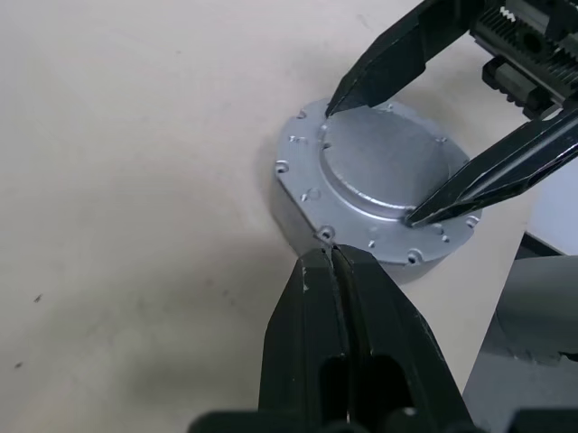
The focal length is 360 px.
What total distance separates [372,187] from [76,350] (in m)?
0.116

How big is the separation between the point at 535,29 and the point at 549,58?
0.037 ft

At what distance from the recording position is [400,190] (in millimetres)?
135

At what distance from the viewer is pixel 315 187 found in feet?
0.447

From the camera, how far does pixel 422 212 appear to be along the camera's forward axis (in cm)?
12.6

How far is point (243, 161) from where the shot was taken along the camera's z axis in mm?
173

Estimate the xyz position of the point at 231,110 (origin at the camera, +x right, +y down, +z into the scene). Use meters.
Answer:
(-0.031, -0.058, 0.191)

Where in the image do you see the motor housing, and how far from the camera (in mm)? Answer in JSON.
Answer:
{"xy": [302, 211], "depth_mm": 130}

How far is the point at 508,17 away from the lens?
133 mm

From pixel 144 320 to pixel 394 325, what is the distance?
0.302ft

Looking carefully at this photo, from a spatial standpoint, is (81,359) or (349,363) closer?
(349,363)

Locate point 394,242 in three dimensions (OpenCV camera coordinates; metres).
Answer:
(0.037, 0.008, 0.127)

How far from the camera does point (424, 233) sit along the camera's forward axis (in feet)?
0.428

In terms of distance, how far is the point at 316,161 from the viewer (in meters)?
0.143

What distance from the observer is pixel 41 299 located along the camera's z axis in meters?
0.122

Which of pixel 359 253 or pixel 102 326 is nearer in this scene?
pixel 359 253

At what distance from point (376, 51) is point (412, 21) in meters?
0.017

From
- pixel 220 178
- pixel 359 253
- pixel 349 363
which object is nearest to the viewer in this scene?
pixel 349 363

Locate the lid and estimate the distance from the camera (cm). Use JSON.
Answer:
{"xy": [385, 177], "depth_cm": 13.8}
